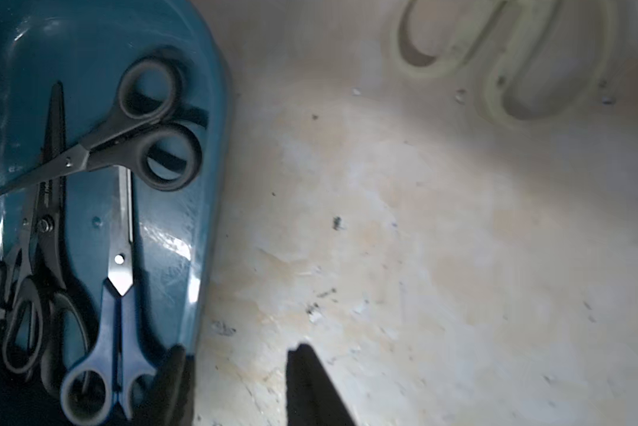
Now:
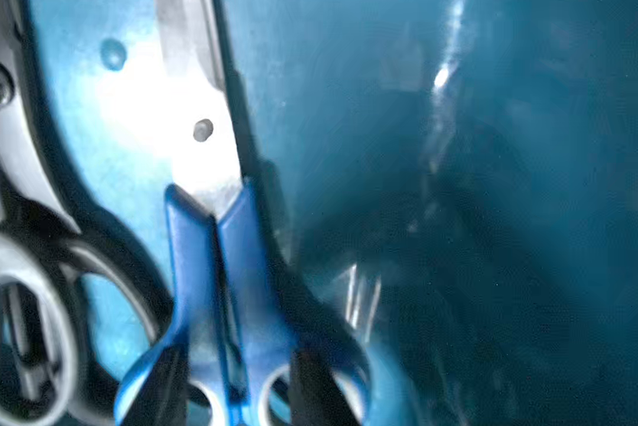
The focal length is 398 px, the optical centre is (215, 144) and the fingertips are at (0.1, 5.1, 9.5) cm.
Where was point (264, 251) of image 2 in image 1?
[138, 315]
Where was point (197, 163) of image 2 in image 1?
[116, 271]
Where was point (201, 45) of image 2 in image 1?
[125, 228]
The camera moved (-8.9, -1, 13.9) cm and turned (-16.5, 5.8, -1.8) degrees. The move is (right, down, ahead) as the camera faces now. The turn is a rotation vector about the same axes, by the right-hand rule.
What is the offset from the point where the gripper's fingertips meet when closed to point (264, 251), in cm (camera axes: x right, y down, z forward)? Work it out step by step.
In image 1: (138, 315)
Lens distortion: small
Without the rotation = (138, 315) rotated by (16.5, -5.8, 1.8) degrees = (99, 191)
Shift in x = 99 - 264 = -165 px
Pixels from centre = 99 - 215 = -116 px
Depth = (focal length * move right - pixels from centre * move ahead) / shift = (398 * (-8.9) - (-116) * 13.9) / (-165) = (-3542.2 - (-1612.4)) / (-165) = -1929.8 / (-165) = 11.7 cm
Right of the camera: about 1.4 cm
Down from the camera: about 2.9 cm
From the fingertips = (right, down, depth) - fingertips = (1.4, 2.9, 11.7) - (0.1, 5.1, 9.5) = (1.3, -2.2, 2.2) cm
Between the fingers? no
